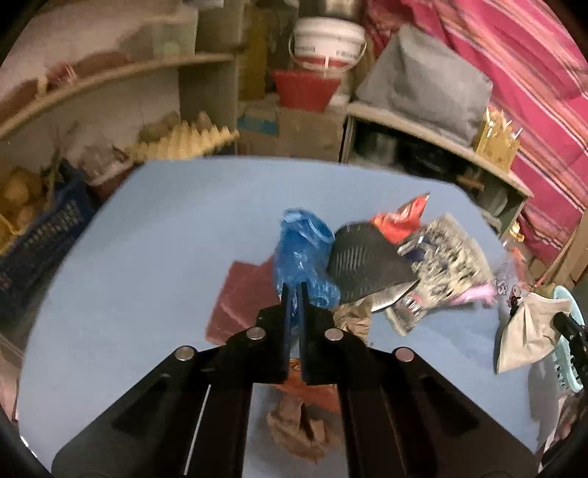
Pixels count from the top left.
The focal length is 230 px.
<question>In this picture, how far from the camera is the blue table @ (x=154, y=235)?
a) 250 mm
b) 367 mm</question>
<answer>a</answer>
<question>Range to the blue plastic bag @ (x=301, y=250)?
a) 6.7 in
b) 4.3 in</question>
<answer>a</answer>
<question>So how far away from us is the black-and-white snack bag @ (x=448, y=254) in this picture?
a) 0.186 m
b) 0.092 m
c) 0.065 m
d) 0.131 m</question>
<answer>a</answer>
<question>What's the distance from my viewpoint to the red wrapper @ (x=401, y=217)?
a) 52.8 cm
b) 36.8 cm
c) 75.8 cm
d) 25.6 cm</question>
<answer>d</answer>
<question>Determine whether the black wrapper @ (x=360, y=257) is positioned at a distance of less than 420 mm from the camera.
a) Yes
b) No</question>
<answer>a</answer>
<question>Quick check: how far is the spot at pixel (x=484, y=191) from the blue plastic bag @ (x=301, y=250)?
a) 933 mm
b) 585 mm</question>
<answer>a</answer>
